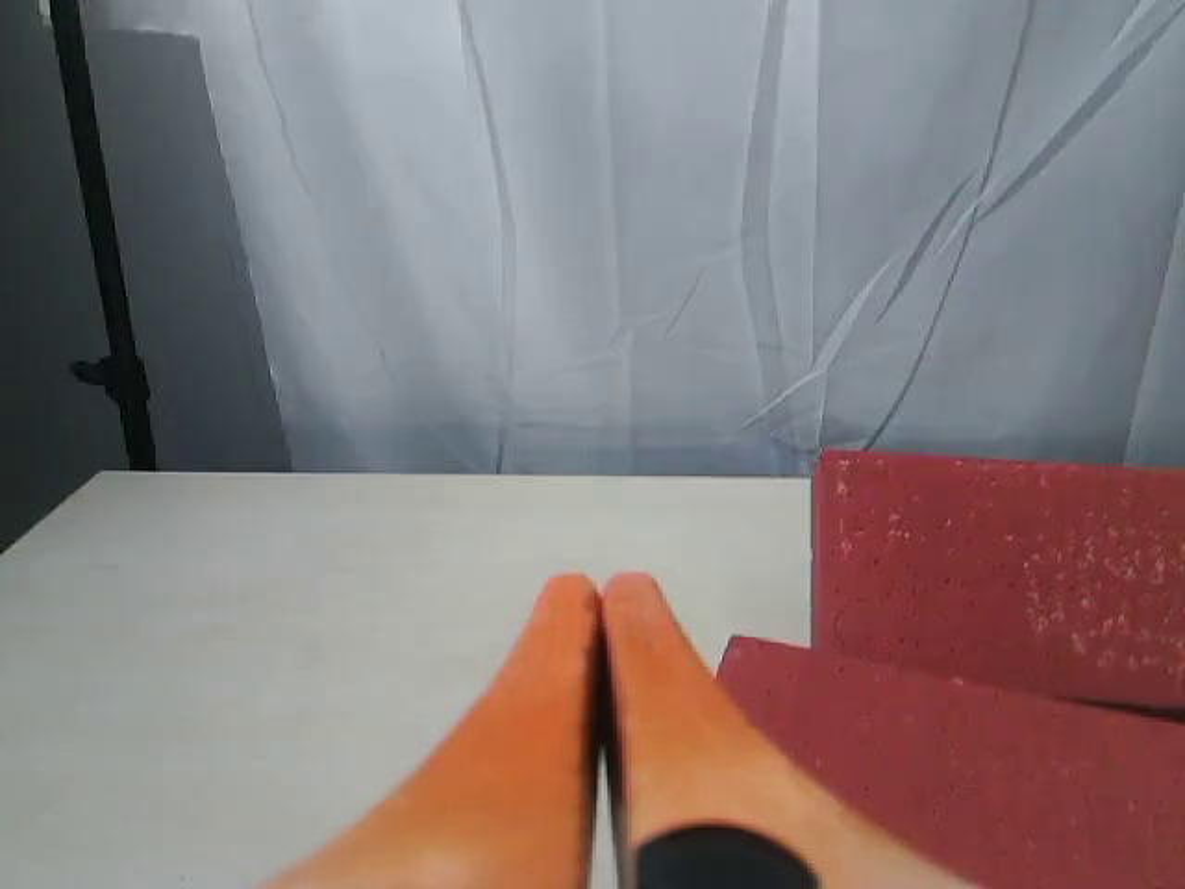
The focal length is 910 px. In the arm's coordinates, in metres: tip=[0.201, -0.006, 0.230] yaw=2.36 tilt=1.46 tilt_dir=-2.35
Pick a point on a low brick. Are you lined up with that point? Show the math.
Low brick: pixel (889, 743)
Where the gripper would land if lowered straight down: below the picture
Gap right in the picture ≈ 0.127 m
Gap up in the picture ≈ 0.182 m
Picture right, in the arm's axes = (cos(yaw), sin(yaw)) = (cos(2.36), sin(2.36)) = (-0.710, 0.704)
Picture up, in the arm's axes = (-sin(yaw), cos(yaw)) = (-0.704, -0.710)
Move = gap right · picture right + gap up · picture up = 0.127 · (-0.710, 0.704) + 0.182 · (-0.704, -0.710) = (-0.218, -0.040) m
New position = tip + move = (0.201, -0.006) + (-0.218, -0.040) = (-0.017, -0.046) m
Length of the move = √((-0.218)² + (-0.040)²) = 0.222 m
Lined up (within 0.02 m)? 0.222 ≥ 0.02, so no
